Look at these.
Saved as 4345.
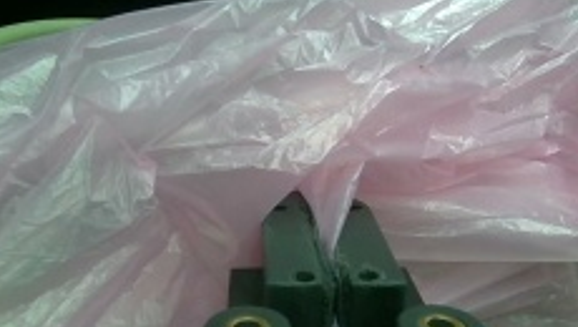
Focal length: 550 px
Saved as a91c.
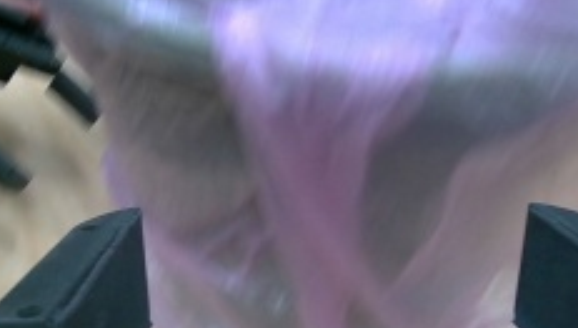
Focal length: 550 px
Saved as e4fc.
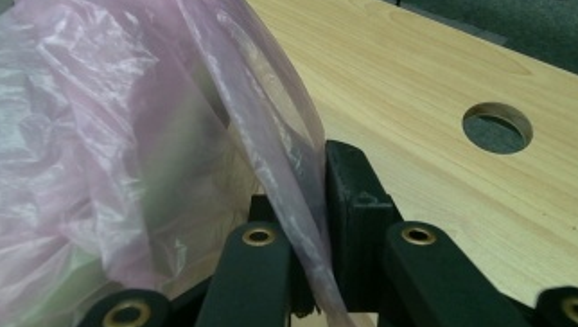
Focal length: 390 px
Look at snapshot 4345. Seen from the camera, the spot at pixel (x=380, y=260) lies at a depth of 3.3 inches.
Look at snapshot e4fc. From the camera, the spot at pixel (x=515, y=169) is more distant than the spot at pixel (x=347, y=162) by 7.2 inches.
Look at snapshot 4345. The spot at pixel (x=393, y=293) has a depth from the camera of 3.1 inches.
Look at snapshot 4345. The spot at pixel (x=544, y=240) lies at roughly 4.6 inches from the camera.
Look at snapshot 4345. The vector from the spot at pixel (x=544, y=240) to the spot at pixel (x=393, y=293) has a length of 2.2 inches.
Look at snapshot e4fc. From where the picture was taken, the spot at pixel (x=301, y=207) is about 3.1 inches away.
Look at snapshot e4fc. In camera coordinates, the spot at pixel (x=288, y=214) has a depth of 2.9 inches.
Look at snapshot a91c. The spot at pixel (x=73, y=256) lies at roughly 3.1 inches from the camera.
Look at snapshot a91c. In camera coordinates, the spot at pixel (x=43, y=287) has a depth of 2.7 inches.
